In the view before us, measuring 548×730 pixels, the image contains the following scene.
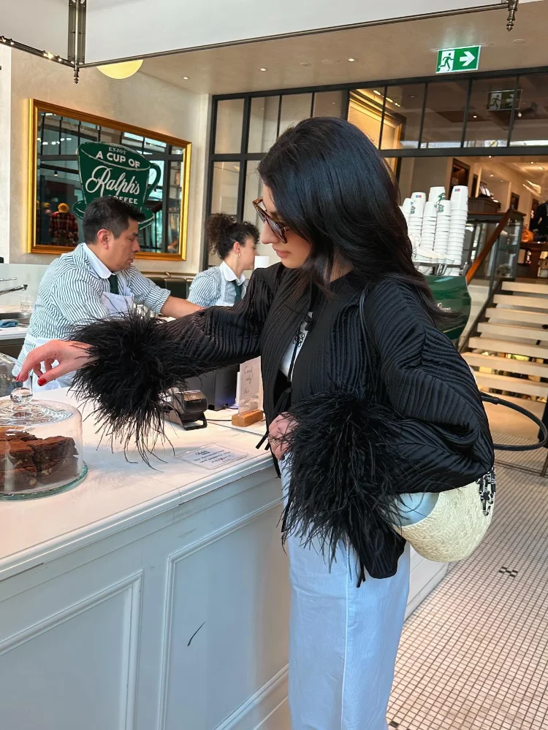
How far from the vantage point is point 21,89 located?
19.2 ft

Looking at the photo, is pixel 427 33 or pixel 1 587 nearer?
pixel 1 587

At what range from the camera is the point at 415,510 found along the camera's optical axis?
1.00 metres

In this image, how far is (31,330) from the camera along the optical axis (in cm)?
271

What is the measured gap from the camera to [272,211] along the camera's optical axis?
3.31 ft

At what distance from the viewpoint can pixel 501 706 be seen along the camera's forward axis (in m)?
2.08

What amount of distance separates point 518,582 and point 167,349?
8.39 feet

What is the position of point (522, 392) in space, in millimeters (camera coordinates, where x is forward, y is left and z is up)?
(7172, -3048, -337)

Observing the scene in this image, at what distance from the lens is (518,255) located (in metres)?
9.78

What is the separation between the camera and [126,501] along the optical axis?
1.14 meters

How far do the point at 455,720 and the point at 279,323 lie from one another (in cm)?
165

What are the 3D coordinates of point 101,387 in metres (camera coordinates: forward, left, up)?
(1.26, 0.37, -0.05)

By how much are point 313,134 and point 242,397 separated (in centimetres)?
101

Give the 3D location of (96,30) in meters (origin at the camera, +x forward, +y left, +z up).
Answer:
(3.75, 1.14, 2.15)

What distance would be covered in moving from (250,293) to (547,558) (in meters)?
2.84

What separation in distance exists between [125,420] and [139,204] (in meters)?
6.95

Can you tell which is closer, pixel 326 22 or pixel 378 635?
pixel 378 635

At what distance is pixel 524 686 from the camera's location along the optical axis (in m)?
2.21

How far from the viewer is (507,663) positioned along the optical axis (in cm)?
233

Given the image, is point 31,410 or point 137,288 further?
point 137,288

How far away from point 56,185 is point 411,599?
5632 mm

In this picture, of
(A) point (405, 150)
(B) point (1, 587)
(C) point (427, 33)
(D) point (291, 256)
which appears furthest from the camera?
(A) point (405, 150)

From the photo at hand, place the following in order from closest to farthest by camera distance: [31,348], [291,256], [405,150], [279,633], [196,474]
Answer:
1. [291,256]
2. [196,474]
3. [279,633]
4. [31,348]
5. [405,150]
